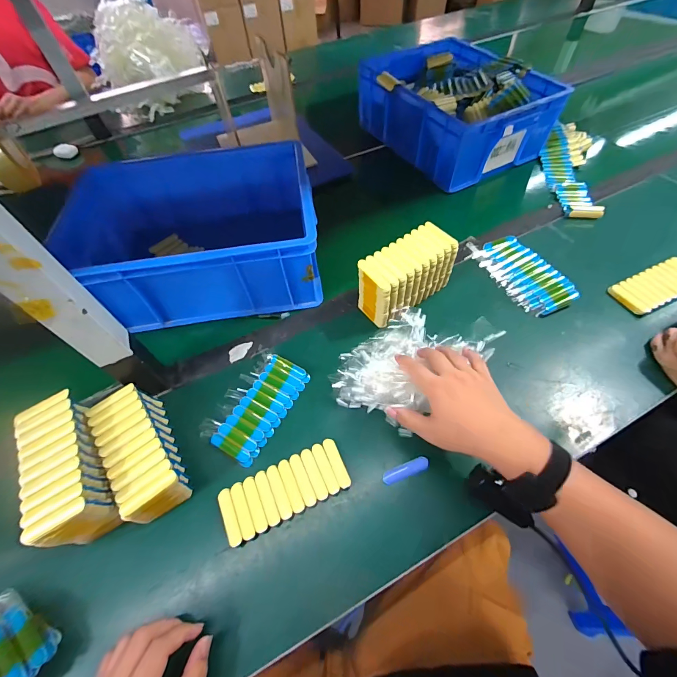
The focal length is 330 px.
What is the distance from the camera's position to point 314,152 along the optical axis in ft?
2.695

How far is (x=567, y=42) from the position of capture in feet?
5.253

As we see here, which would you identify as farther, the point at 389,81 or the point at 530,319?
the point at 389,81

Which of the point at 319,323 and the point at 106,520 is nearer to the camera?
the point at 106,520

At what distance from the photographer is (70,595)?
367 mm

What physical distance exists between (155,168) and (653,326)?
91.7cm

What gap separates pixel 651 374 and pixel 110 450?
2.442 feet

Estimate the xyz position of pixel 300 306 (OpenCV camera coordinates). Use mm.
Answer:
(-66, -55, 568)

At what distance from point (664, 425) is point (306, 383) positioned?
620 mm

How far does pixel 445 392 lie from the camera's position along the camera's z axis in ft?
1.189

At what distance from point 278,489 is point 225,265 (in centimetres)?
31.6

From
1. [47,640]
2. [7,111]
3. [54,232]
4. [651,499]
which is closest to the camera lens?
[47,640]

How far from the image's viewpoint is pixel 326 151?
32.50 inches

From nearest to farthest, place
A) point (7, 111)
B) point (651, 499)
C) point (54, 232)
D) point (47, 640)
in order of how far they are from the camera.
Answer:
point (47, 640), point (54, 232), point (651, 499), point (7, 111)

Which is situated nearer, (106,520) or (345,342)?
(106,520)

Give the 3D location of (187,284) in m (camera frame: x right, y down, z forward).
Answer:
(-0.240, -0.087, 0.523)

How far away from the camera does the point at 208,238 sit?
779mm

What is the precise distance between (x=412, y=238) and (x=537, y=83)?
0.585 meters

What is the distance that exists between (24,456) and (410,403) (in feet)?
1.479

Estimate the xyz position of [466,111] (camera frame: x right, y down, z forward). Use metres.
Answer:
(0.283, -0.501, 0.722)

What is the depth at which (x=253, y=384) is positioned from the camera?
19.33 inches

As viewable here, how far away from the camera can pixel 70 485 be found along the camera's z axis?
342mm

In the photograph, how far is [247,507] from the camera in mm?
394
